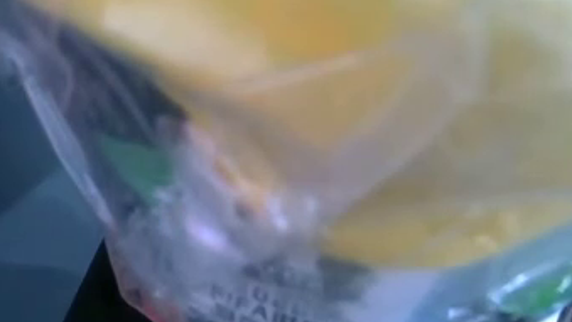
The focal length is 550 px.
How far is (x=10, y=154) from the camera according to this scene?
0.29 m

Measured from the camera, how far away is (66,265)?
0.840 feet

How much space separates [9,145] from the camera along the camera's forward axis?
0.949ft

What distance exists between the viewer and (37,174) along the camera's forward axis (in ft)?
0.93
